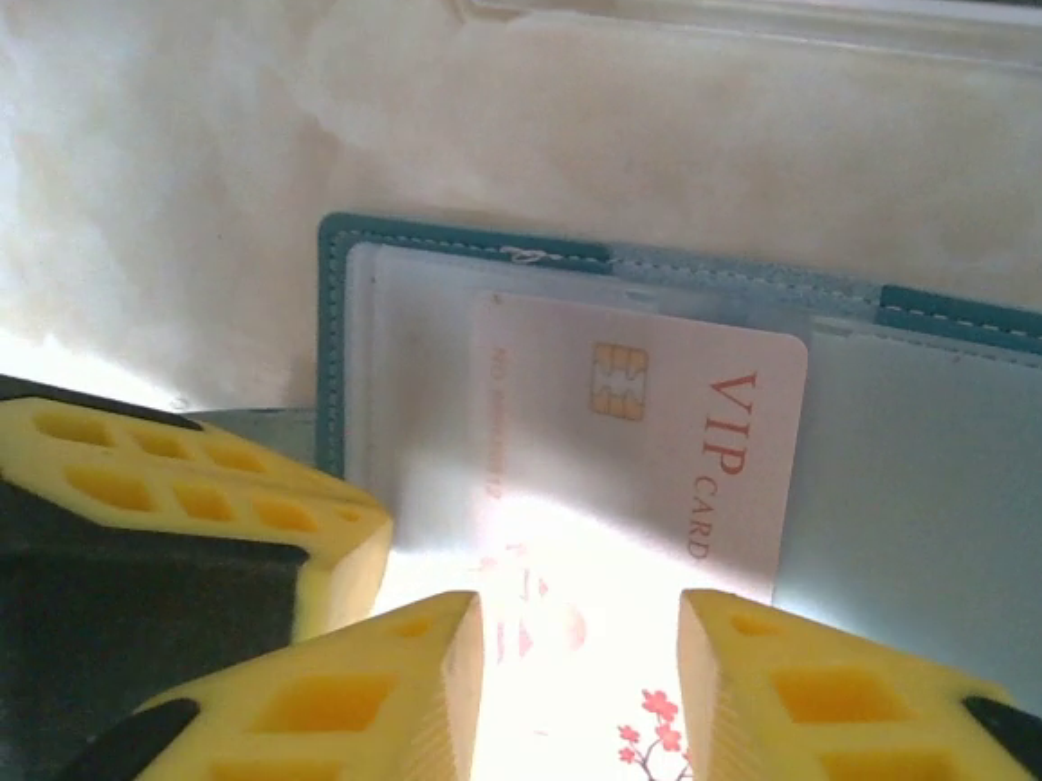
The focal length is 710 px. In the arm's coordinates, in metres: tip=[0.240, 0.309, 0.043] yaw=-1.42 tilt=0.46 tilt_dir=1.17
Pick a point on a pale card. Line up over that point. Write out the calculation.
Pale card: at (640, 459)
Where the gripper would land: (639, 542)
Gap right in the picture ≈ 0.000 m
Gap up in the picture ≈ 0.014 m
Picture right, in the arm's axes = (cos(yaw), sin(yaw)) = (cos(-1.42), sin(-1.42)) = (0.150, -0.989)
Picture up, in the arm's axes = (-sin(yaw), cos(yaw)) = (0.989, 0.150)
Move = gap right × picture right + gap up × picture up = 0.000 × (0.150, -0.989) + 0.014 × (0.989, 0.150) = (0.014, 0.002) m
New position = tip + move = (0.240, 0.309) + (0.014, 0.002) = (0.254, 0.311) m
Distance to move = √(0.014² + 0.002²) = 0.014 m
Already lined up (within 0.02 m)? 0.014 < 0.02, so yes
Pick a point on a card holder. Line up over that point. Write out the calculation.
Card holder: at (1010, 475)
Where the gripper would land: (639, 542)
Gap right in the picture ≈ 0.053 m
Gap up in the picture ≈ 0.015 m
Picture right, in the arm's axes = (cos(yaw), sin(yaw)) = (cos(-1.42), sin(-1.42)) = (0.150, -0.989)
Picture up, in the arm's axes = (-sin(yaw), cos(yaw)) = (0.989, 0.150)
Move = gap right × picture right + gap up × picture up = 0.053 × (0.150, -0.989) + 0.015 × (0.989, 0.150) = (0.023, -0.050) m
New position = tip + move = (0.240, 0.309) + (0.023, -0.050) = (0.263, 0.259) m
Distance to move = √(0.023² + (-0.050)²) = 0.055 m
Already lined up (within 0.02 m)? 0.055 ≥ 0.02, so no
